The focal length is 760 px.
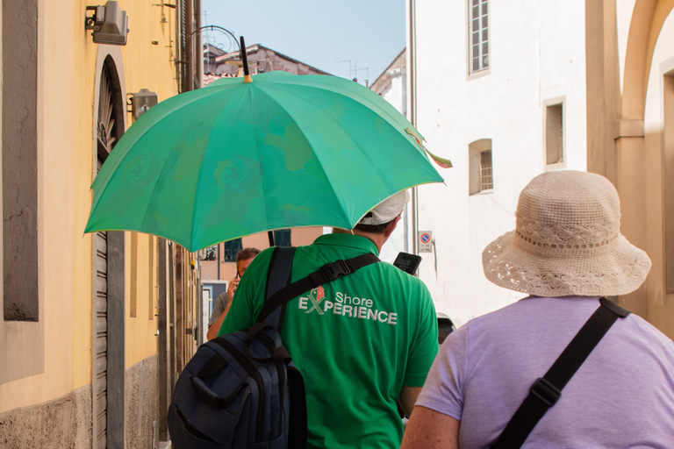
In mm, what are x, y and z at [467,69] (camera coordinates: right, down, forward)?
(3612, -4293, 21094)

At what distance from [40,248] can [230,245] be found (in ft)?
131

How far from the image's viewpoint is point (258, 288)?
2.43 metres

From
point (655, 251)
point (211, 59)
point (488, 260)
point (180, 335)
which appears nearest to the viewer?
point (488, 260)

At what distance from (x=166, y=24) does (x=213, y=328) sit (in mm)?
7921

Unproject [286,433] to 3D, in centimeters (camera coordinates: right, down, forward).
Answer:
(-15, 61, 220)

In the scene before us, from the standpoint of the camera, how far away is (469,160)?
830 inches

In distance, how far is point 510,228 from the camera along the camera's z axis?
62.9 ft

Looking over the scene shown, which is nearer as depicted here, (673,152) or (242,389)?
(242,389)

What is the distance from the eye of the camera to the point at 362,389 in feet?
7.72

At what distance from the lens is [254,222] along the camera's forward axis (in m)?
2.38

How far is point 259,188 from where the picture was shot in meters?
2.44

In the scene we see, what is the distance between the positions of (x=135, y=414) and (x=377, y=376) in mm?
4970

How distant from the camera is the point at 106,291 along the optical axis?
20.2 feet

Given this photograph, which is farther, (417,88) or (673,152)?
(417,88)

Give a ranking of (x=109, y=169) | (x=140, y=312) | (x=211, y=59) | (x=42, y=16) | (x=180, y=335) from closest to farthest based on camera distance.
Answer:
(x=109, y=169) → (x=42, y=16) → (x=140, y=312) → (x=180, y=335) → (x=211, y=59)

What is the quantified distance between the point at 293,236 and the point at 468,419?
39964 mm

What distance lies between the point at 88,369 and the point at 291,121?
9.72 feet

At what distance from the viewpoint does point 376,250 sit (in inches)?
102

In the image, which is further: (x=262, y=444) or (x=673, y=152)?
(x=673, y=152)

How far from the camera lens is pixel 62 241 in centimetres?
401

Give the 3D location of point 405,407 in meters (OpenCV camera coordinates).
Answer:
(0.22, 0.59, 2.47)

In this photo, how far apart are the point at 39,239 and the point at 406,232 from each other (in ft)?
78.9
